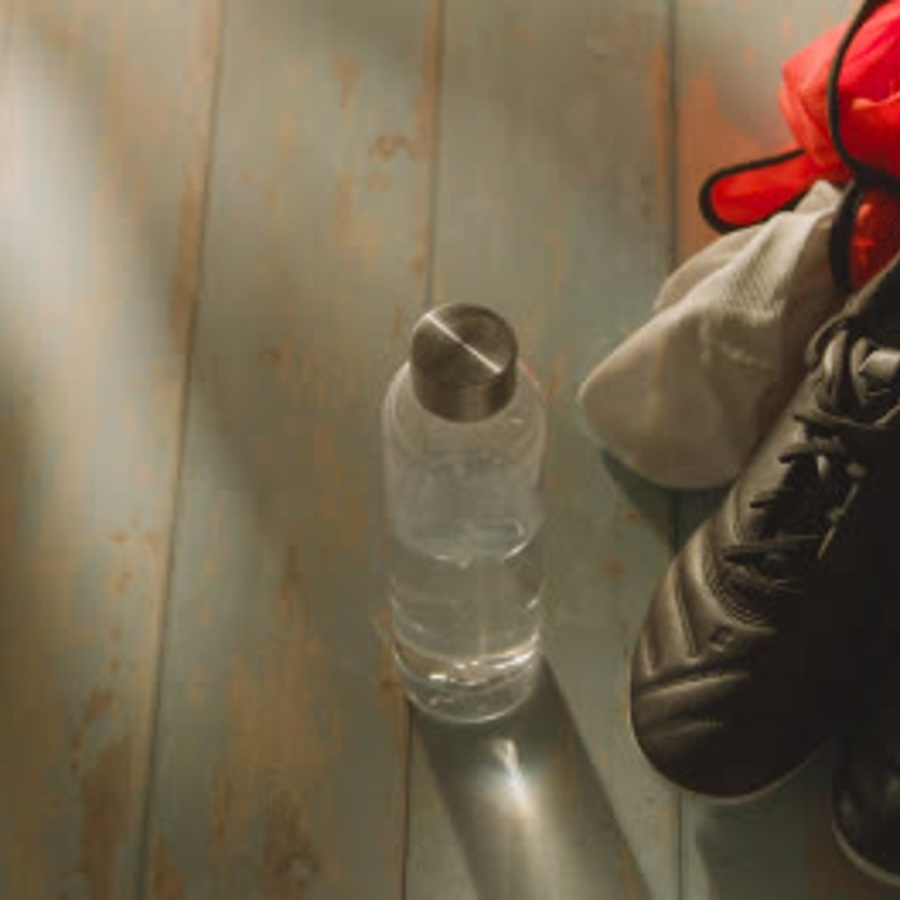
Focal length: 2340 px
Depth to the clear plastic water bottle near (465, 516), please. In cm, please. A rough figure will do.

108

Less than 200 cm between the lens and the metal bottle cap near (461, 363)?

yes

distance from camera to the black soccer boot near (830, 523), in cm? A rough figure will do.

101

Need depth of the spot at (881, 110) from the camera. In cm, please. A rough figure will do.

107

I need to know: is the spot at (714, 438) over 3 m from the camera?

no

